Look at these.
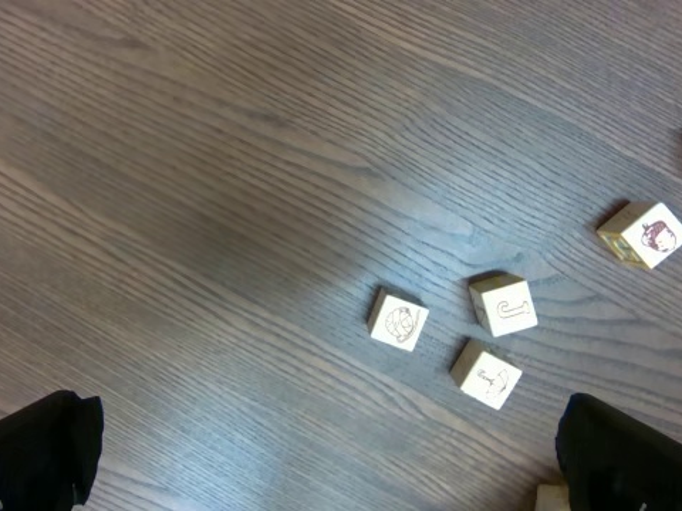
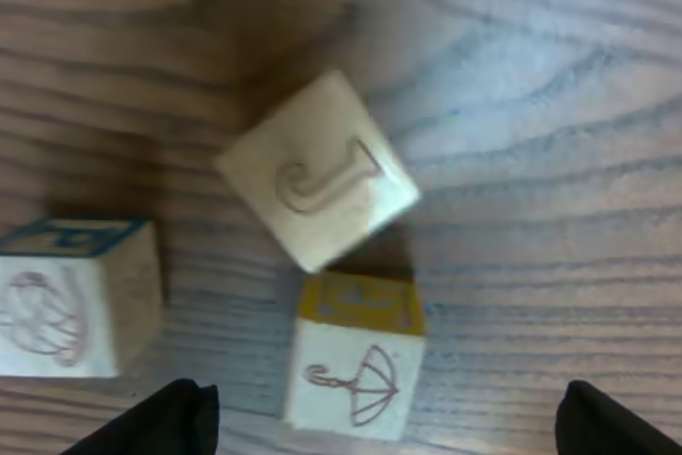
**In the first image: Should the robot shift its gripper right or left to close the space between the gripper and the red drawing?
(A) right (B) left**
(A)

